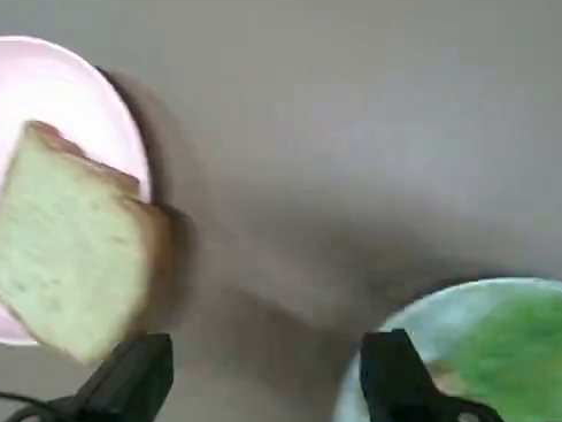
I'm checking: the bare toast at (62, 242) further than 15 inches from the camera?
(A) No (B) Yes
A
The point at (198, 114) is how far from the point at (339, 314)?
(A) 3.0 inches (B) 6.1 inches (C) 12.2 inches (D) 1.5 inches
B
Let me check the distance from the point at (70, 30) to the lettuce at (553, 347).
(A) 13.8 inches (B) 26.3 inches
A
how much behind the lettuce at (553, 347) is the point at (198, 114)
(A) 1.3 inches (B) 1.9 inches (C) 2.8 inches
C
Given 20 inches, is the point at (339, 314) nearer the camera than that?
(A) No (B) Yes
B
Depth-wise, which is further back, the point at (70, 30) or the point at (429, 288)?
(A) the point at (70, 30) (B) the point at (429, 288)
A
